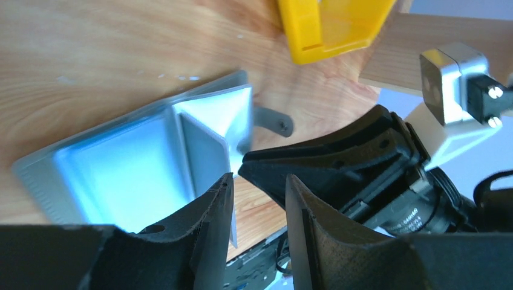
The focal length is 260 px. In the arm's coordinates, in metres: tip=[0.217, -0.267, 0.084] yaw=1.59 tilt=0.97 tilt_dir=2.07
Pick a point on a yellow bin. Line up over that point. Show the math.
Yellow bin: pixel (332, 26)
Spot straight below the gripper: (203, 152)
Offset right in the image ≈ 0.147 m
Offset up in the image ≈ 0.071 m
Image right, in the arm's axes = (cos(yaw), sin(yaw)) = (cos(1.59), sin(1.59)) = (-0.019, 1.000)
Image up, in the arm's axes = (-sin(yaw), cos(yaw)) = (-1.000, -0.019)
Move = offset right × image right + offset up × image up = 0.147 × (-0.019, 1.000) + 0.071 × (-1.000, -0.019) = (-0.074, 0.146) m
New position = tip + move = (0.217, -0.267) + (-0.074, 0.146) = (0.143, -0.121) m
Length of the move = √((-0.074)² + 0.146²) = 0.164 m
Lined up to begin with (within 0.02 m)? 0.164 ≥ 0.02, so no
